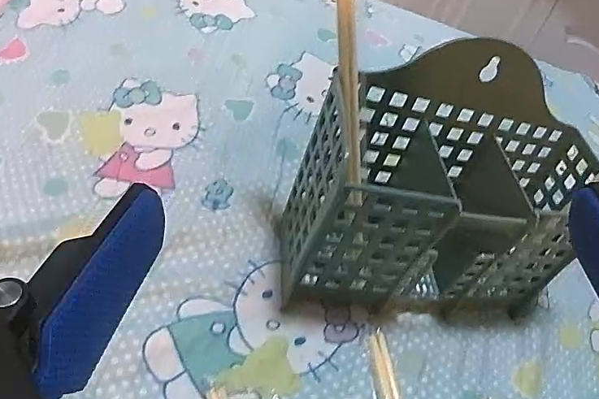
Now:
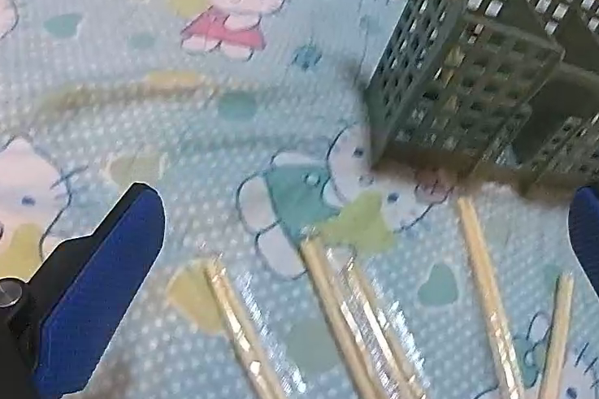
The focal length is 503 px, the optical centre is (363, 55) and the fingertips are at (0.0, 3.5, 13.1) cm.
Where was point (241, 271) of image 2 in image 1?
out of view
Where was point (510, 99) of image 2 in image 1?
[412, 246]
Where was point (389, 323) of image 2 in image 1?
out of view
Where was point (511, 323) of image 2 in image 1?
out of view
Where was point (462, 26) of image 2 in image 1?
[346, 192]
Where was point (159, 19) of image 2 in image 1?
[72, 160]
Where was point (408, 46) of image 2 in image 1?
[307, 195]
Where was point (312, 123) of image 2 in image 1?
[220, 268]
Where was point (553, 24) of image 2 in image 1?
[462, 161]
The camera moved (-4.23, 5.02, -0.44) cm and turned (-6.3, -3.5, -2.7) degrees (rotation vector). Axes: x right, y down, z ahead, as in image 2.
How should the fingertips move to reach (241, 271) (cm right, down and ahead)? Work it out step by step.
In image 1: out of view, so can't triangulate
Depth ≈ 19.8 cm
Right of the camera ≈ -5.2 cm
Down from the camera ≈ 9.3 cm
From the fingertips = (right, down, depth) − fingertips = (-5.2, 9.3, 19.8) − (0.0, 3.5, 13.1) = (-5.2, 5.8, 6.7) cm
Between the fingers? no
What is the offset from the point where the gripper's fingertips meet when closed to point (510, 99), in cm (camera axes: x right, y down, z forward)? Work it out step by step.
In image 1: (412, 246)
Lens distortion: too large to triangulate
Depth ≈ 26.1 cm
Right of the camera ≈ 7.9 cm
Down from the camera ≈ 2.4 cm
From the fingertips = (right, down, depth) − fingertips = (7.9, 2.4, 26.1) − (0.0, 3.5, 13.1) = (7.9, -1.1, 13.0) cm
Between the fingers? no
